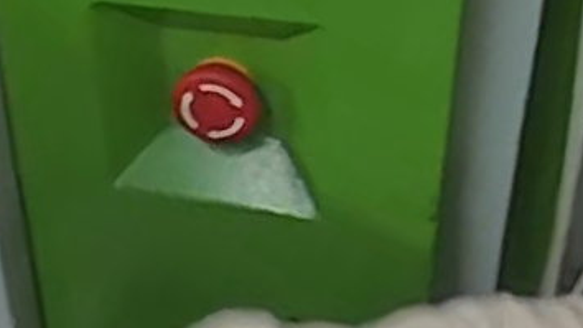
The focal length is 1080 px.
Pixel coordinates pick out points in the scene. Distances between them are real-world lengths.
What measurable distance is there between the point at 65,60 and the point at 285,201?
11.7 centimetres

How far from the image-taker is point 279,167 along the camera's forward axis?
490 millimetres

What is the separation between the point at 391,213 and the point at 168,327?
158mm

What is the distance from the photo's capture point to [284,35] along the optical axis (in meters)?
0.450

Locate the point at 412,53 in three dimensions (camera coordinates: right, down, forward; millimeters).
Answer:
(68, -63, 612)

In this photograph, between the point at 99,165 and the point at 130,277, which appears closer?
the point at 99,165

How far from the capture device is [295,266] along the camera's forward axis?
0.513 m

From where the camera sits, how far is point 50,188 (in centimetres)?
53.4

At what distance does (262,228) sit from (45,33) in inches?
5.24

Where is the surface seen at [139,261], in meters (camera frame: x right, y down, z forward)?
(-0.078, 0.050, 0.551)

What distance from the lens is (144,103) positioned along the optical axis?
0.482 meters

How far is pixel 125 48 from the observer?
45.9cm

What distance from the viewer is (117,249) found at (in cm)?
55.1

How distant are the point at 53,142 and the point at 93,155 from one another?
20 millimetres

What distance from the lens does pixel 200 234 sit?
51.9cm

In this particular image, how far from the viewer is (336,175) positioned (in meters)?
0.483

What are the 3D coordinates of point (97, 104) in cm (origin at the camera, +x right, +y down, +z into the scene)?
(-8.8, -2.7, 48.6)

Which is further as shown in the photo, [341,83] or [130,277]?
[130,277]

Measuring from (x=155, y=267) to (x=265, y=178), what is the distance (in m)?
0.095

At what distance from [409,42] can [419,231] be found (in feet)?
0.497
